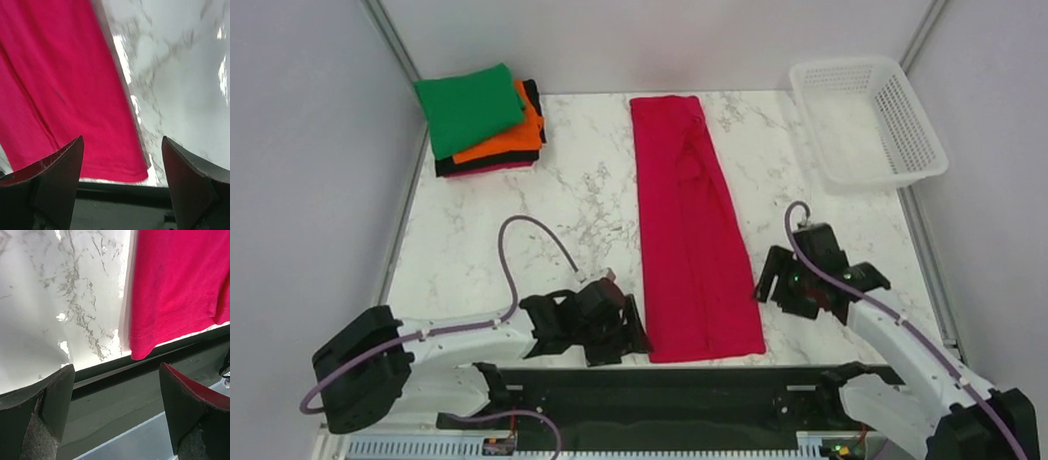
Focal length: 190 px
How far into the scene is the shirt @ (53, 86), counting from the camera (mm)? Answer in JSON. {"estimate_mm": 210}
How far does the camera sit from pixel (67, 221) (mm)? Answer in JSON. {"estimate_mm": 108}
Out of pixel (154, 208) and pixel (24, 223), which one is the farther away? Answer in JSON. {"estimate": "pixel (154, 208)"}
